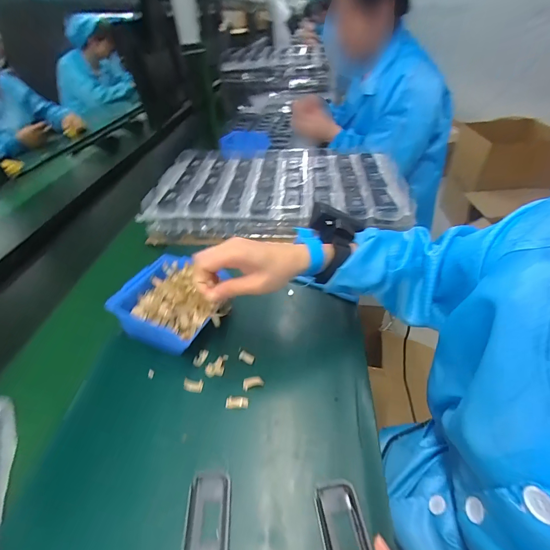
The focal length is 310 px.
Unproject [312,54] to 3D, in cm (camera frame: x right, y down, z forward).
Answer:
(16.1, -95.4, 136.3)

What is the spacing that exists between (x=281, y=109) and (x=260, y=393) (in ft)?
4.718

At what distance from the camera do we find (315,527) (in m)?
0.275

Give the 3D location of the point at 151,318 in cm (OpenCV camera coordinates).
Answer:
(-16.5, 5.8, 42.0)

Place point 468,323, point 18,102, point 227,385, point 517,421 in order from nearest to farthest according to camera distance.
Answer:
point 517,421 < point 468,323 < point 227,385 < point 18,102

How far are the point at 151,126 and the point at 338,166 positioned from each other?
2.994 ft

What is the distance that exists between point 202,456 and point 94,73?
8.423ft

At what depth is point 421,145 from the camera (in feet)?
2.729

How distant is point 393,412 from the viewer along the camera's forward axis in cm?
81.6

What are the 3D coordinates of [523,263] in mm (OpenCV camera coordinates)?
(192, -9, 243)

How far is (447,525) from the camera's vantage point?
1.112ft

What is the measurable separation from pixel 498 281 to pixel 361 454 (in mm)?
208

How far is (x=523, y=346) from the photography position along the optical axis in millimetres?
231

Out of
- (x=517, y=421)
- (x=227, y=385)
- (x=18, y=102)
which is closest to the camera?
(x=517, y=421)

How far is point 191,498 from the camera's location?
0.968ft

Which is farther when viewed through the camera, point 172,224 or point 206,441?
point 172,224

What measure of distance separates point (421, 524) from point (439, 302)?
0.822ft

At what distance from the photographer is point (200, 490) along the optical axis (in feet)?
0.977

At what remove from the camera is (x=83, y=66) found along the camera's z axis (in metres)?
2.102

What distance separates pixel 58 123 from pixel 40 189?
0.543m

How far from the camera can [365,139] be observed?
83.9 centimetres

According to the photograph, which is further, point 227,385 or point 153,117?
point 153,117

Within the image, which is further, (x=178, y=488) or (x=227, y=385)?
(x=227, y=385)
